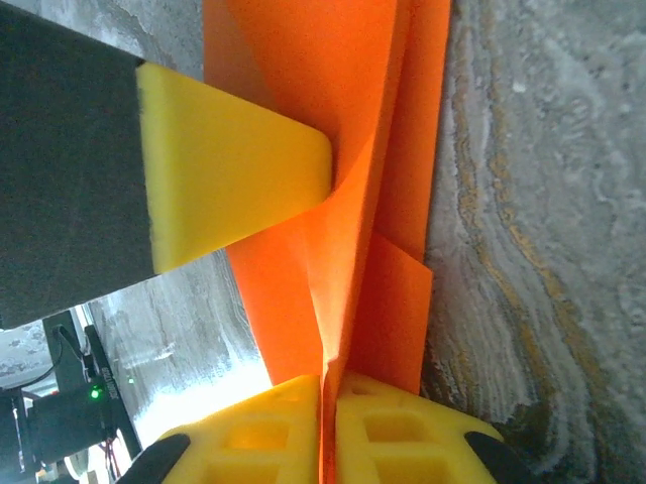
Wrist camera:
> Can you tell if the surface at [232, 275] is closer to the camera than the paper at [353, 121]? Format: JSON
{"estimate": false}
> Depth to the surface at [288, 325], please. Measure in cm. Format: JSON
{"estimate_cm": 11.1}
> Is the surface at [472, 286] farther from the camera than the surface at [126, 31]? Format: JSON
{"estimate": false}
> Find the distance between the surface at [288, 325] and the paper at [353, 121]. Measure in cm. Format: JSON
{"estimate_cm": 6.0}
> Could you estimate how far the surface at [549, 462] is from the camera? Measure in cm. Format: JSON
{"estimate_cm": 6.2}
> What is the depth value of the surface at [169, 262]? Measure in cm. Format: JSON
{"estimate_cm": 6.8}
> Give the depth of the surface at [346, 168] relative to the camera. Measure in cm. Format: JSON
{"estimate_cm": 8.2}
